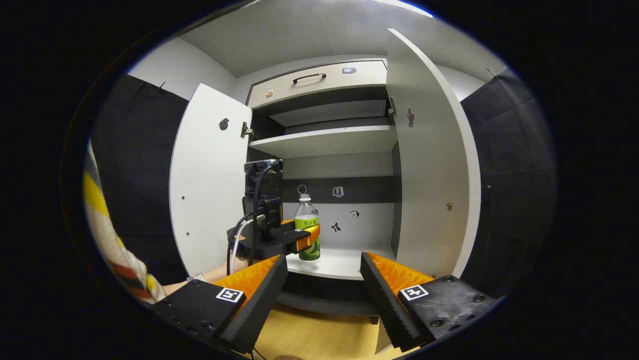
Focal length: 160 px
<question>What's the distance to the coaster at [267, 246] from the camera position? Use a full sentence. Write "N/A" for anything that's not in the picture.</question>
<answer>N/A</answer>
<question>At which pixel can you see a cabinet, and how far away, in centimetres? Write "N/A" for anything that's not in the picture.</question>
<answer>[324, 140], 46.6 cm</answer>
